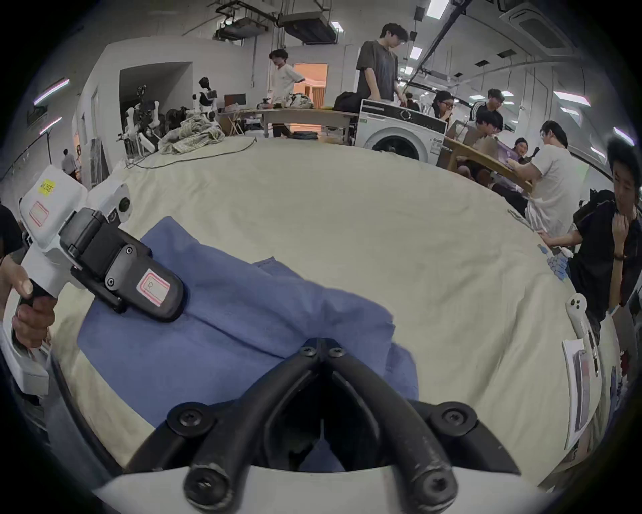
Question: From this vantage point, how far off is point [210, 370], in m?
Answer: Its depth is about 0.108 m.

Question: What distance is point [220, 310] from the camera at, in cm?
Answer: That's 13.5 cm.

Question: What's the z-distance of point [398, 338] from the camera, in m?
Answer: Close to 0.145 m.

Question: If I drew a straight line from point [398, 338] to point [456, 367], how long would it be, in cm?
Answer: My estimate is 6.7 cm.

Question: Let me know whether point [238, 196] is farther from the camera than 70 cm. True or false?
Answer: false

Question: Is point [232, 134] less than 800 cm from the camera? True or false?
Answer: true

